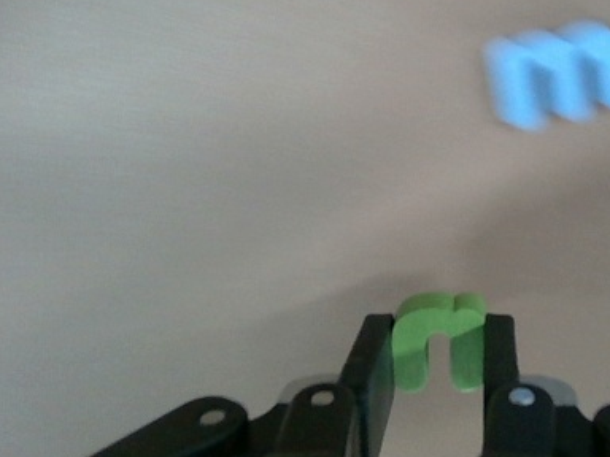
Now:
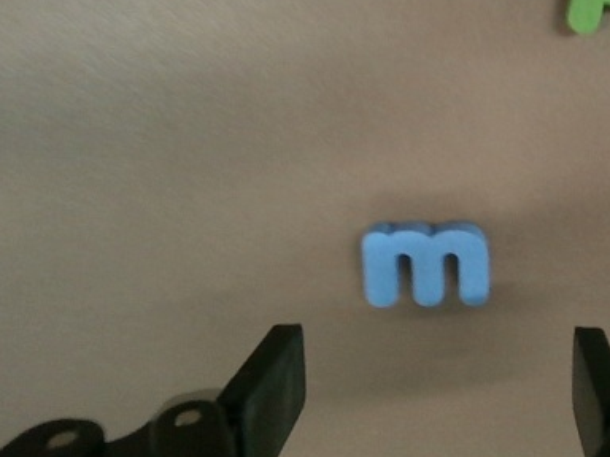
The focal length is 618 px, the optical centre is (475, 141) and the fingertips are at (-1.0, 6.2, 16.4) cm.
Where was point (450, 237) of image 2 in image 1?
[585, 37]
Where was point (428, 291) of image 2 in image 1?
[571, 102]
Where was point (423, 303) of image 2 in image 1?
[568, 116]
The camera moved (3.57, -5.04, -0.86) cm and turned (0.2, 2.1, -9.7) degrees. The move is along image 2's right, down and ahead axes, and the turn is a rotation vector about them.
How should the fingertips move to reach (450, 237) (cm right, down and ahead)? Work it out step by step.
Match in image 1: (585, 37)
Lens distortion: small
With the camera's turn undone = (585, 37) rotated by (-0.2, -2.1, 9.7) degrees = (577, 58)
Disparity in y = 58 - 237 = -179 px
Pixels from centre = 58 - 141 = -83 px
Depth = (focal length × move down - pixels from centre × move ahead) / disparity = (618 × (-5.04) - (-83) × (-0.86)) / (-179) = (-3114.72 - 71.38) / (-179) = -3186.1 / (-179) = 17.8 cm
Right of the camera = (x - centre x) × depth / focal length = (450 - 475) × 17.8 / 618 = -0.7 cm
Down from the camera = (y - centre y) × depth / focal length = (237 - 141) × 17.8 / 618 = 2.8 cm
Offset = (right, down, depth) - fingertips = (-0.7, 2.8, 17.8) - (-1.0, 6.2, 16.4) = (0.3, -3.4, 1.4) cm
Between the fingers? no
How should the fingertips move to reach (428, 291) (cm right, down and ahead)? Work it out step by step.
Match in image 1: (571, 102)
Lens distortion: small
With the camera's turn undone = (571, 102) rotated by (-0.2, -2.1, 9.7) degrees = (553, 119)
Disparity in y = 119 - 291 = -172 px
Pixels from centre = 119 - 141 = -22 px
Depth = (focal length × move down - pixels from centre × move ahead) / disparity = (618 × (-5.04) - (-22) × (-0.86)) / (-172) = (-3114.72 - 18.92) / (-172) = -3133.64 / (-172) = 18.2 cm
Right of the camera = (x - centre x) × depth / focal length = (428 - 475) × 18.2 / 618 = -1.4 cm
Down from the camera = (y - centre y) × depth / focal length = (291 - 141) × 18.2 / 618 = 4.4 cm
Offset = (right, down, depth) - fingertips = (-1.4, 4.4, 18.2) - (-1.0, 6.2, 16.4) = (-0.4, -1.8, 1.8) cm
Between the fingers? no
